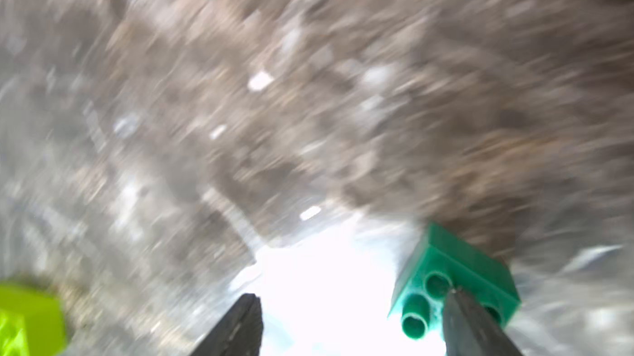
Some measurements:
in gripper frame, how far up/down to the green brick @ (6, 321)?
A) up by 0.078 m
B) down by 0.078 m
B

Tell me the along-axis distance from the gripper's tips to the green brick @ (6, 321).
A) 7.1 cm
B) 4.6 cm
B

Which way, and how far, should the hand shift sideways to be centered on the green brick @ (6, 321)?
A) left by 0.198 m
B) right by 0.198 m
A

